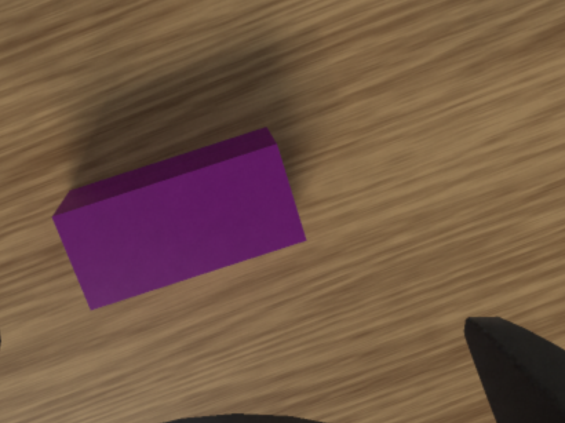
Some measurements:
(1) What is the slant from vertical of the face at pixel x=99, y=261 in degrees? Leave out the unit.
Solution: 90
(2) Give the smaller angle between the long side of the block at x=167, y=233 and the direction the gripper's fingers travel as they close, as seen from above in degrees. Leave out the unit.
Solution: 17
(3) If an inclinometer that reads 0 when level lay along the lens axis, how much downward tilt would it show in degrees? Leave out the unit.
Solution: 71
